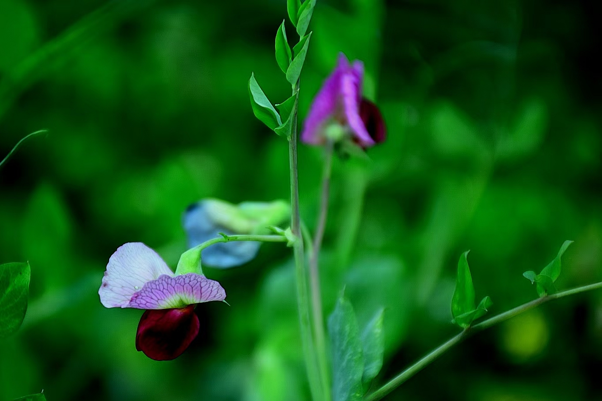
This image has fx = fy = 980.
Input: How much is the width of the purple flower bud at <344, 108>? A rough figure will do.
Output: 2 centimetres
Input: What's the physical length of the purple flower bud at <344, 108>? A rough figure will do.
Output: 3 centimetres
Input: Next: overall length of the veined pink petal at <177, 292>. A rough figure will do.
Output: 2 centimetres
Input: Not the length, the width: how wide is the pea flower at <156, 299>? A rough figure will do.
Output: 3 centimetres
